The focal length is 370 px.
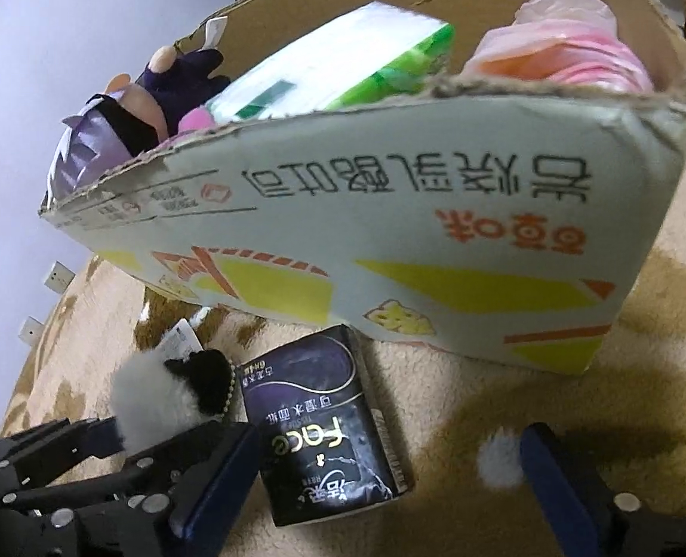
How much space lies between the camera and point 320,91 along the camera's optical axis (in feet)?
0.198

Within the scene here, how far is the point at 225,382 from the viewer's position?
164 mm

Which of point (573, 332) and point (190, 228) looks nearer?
point (573, 332)

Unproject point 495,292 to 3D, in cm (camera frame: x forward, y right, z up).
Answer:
(7.5, 3.3, -0.2)

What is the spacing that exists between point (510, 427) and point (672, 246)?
0.107 meters

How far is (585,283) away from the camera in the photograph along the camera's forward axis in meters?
0.059

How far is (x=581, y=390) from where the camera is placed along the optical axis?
10.3cm

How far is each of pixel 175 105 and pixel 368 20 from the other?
122 millimetres

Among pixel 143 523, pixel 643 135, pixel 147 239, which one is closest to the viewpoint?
pixel 643 135

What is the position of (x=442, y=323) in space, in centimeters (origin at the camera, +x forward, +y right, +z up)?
(10.3, 2.9, -1.3)

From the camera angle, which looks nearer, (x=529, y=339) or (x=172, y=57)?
(x=529, y=339)

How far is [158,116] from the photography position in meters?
0.145

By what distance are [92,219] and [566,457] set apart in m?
0.174

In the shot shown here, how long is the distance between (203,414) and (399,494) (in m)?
0.096

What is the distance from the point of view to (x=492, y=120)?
37 millimetres

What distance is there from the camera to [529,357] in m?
0.105

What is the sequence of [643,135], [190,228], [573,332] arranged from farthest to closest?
1. [190,228]
2. [573,332]
3. [643,135]

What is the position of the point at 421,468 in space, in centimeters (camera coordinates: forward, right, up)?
(11.5, 2.7, -6.6)

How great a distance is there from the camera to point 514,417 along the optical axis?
109 millimetres

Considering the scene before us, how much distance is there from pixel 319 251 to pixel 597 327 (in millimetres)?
69

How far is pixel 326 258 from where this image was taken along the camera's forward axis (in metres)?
0.089

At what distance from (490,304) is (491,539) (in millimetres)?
80

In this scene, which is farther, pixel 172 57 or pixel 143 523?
pixel 172 57
